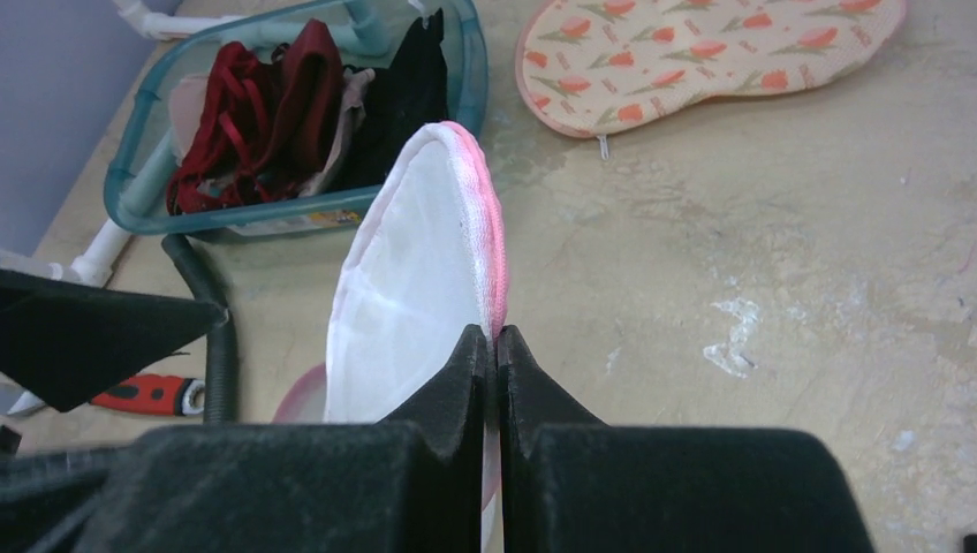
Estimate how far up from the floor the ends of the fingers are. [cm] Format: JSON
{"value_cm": 23.8}
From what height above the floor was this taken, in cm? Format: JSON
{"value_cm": 37.7}
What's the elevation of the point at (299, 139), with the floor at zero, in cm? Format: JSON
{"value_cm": 7.7}
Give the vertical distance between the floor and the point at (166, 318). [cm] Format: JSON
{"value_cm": 21.5}
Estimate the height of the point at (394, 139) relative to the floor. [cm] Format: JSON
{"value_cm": 6.6}
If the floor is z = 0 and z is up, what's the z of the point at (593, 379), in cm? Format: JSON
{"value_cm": 0.0}
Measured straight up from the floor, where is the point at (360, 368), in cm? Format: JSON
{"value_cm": 16.2}
